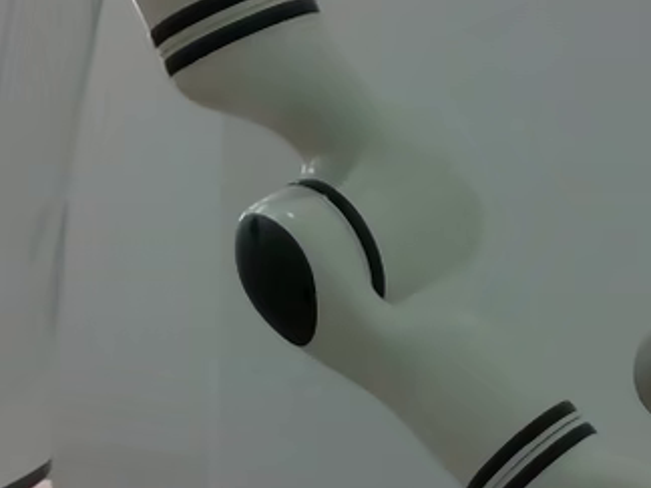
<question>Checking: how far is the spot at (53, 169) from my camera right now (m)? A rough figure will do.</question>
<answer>0.35 metres</answer>
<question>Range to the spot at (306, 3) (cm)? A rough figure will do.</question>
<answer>46 centimetres</answer>
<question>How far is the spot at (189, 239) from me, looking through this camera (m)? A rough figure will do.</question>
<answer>1.36 metres</answer>
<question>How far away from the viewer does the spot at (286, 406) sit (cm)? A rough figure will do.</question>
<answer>78 centimetres</answer>
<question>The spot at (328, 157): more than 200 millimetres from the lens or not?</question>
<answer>Yes</answer>
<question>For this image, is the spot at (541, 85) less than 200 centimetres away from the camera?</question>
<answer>Yes</answer>
